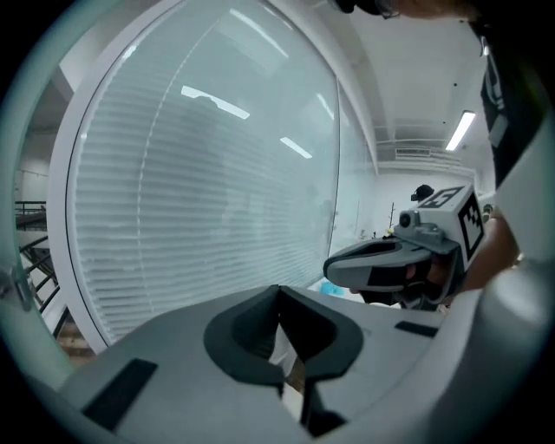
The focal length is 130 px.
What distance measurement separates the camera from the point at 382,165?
9.623 ft

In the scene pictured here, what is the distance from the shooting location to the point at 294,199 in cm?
54.7

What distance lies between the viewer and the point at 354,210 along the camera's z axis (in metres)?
1.270

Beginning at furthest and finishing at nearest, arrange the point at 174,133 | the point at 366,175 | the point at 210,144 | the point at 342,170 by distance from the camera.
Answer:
the point at 366,175 → the point at 342,170 → the point at 210,144 → the point at 174,133

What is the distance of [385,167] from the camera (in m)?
2.978

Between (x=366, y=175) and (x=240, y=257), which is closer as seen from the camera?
(x=240, y=257)

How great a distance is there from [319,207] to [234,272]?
0.539 metres

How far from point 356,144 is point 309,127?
104.4 cm

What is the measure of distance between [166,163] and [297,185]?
468 millimetres

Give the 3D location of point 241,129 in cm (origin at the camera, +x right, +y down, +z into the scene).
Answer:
(-10.9, -27.2, 33.3)

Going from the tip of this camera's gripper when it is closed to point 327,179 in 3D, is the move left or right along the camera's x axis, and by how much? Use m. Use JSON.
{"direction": "right", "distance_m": 0.284}

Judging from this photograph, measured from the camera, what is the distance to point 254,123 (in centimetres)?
35.8

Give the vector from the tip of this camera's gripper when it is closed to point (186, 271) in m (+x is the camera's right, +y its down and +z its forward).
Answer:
(-0.245, 0.076, 0.173)

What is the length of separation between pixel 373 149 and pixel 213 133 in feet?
10.301

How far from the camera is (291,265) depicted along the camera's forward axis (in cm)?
59.5

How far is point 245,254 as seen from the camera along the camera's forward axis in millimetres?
412

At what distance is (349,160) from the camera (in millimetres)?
1032

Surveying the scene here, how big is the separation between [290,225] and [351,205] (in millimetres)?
918

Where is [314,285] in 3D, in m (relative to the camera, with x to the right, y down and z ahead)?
(0.213, 0.383, 0.718)

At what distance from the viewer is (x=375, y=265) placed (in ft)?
0.315

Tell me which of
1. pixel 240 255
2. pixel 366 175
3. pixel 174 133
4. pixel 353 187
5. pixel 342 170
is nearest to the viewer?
pixel 174 133

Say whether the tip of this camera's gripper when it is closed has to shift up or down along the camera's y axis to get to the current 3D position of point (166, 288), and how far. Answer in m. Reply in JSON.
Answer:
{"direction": "down", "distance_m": 0.114}

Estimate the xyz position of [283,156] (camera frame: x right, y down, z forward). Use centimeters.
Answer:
(1.8, -24.8, 46.7)

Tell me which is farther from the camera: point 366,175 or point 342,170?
point 366,175

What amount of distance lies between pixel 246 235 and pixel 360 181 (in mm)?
1563

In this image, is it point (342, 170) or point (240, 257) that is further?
point (342, 170)

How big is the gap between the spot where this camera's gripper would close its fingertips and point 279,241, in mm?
409
